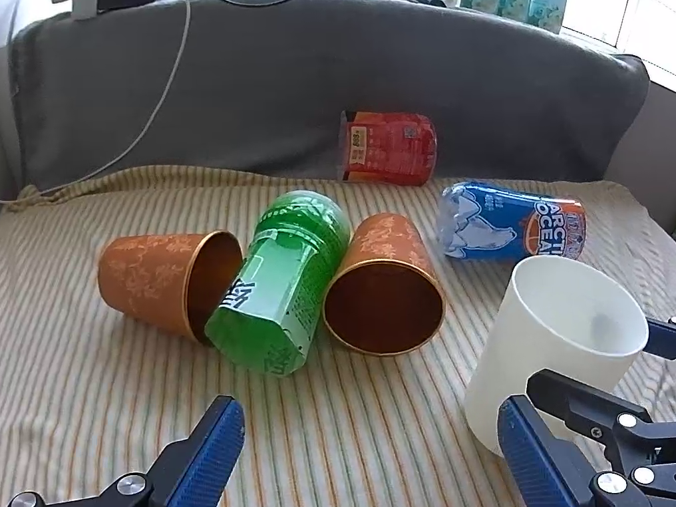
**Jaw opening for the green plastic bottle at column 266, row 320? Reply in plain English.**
My estimate is 5 centimeters.

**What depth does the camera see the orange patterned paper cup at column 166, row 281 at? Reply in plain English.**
About 21 centimeters from the camera.

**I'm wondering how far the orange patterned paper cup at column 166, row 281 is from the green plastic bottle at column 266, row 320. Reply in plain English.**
Best guess: 6 centimeters.

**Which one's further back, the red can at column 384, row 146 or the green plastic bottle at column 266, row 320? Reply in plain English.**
The red can.

